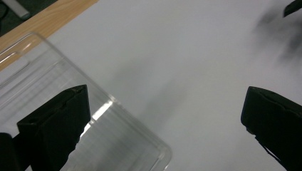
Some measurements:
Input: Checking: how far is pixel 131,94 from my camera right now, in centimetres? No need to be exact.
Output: 27 centimetres or so.
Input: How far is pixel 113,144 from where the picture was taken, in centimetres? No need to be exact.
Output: Maybe 24 centimetres.
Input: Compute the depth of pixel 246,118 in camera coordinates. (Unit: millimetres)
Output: Roughly 86 millimetres.
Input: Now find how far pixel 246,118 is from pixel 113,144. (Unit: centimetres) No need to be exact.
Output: I get 20 centimetres.
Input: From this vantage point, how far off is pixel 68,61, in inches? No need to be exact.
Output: Its depth is about 11 inches.
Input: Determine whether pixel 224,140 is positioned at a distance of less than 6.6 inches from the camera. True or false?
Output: false
